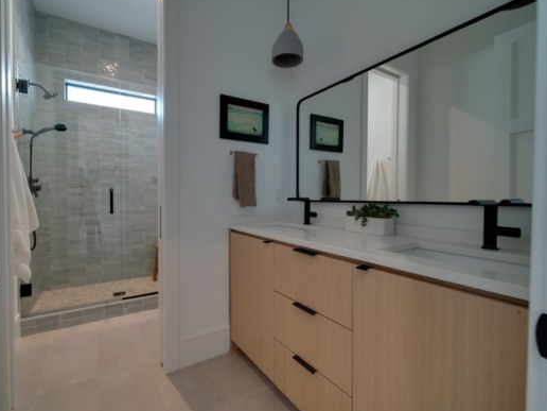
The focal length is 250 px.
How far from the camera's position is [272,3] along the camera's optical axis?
193 centimetres

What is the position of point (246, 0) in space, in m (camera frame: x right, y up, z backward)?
(-0.21, 1.48, -1.78)

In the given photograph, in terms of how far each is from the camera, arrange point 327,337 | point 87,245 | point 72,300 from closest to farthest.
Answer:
1. point 327,337
2. point 72,300
3. point 87,245

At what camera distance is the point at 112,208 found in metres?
2.86

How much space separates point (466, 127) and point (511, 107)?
0.15m

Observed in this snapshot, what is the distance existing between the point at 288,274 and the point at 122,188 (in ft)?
8.62

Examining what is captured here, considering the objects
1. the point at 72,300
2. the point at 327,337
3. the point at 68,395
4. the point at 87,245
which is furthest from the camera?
the point at 87,245

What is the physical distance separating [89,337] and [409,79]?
2.74 meters

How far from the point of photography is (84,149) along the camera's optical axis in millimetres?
2665

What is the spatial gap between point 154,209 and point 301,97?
231 cm

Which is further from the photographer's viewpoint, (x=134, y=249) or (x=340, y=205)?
(x=134, y=249)

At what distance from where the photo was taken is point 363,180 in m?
1.62

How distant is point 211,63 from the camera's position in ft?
5.37

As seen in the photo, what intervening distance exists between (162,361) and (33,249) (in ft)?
5.67

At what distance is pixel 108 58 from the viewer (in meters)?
2.72

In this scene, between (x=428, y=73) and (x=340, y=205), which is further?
(x=340, y=205)

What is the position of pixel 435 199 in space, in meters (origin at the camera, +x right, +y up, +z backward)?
(0.76, 0.03, -1.30)

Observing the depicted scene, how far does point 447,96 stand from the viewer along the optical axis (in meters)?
1.27

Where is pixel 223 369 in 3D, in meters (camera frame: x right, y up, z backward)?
(-0.34, -1.03, -1.60)

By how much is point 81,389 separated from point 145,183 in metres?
2.24

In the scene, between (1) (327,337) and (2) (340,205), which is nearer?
(1) (327,337)

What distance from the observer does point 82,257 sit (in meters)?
2.69

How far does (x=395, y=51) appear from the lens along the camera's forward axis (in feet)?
4.72
